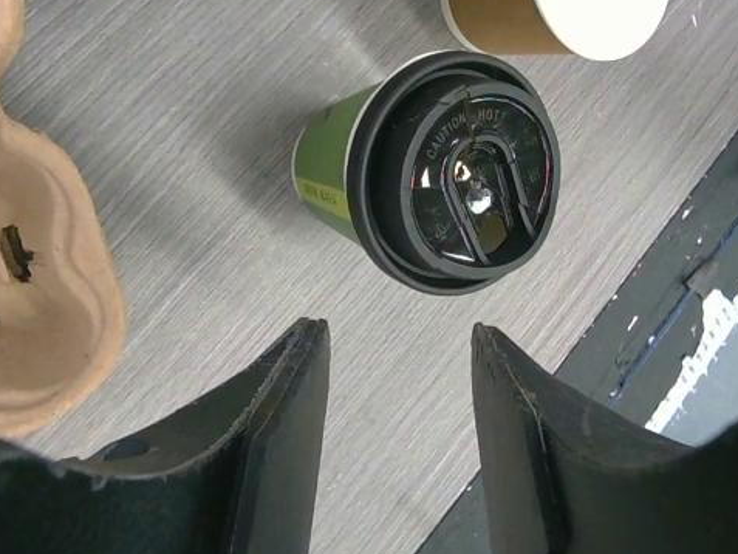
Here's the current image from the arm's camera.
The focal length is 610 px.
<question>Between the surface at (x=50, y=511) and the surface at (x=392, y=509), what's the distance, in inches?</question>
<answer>roughly 14.1 inches</answer>
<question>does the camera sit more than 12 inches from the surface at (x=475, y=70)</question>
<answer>no</answer>
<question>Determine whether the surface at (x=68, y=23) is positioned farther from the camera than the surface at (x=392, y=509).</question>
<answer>no</answer>
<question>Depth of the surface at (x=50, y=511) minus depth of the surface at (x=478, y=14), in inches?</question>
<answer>roughly -9.8 inches</answer>
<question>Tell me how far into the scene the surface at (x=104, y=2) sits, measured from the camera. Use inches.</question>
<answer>roughly 10.3 inches</answer>
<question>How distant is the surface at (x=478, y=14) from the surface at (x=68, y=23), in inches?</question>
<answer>roughly 7.2 inches</answer>
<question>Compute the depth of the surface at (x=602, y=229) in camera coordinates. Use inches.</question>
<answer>roughly 16.0 inches</answer>
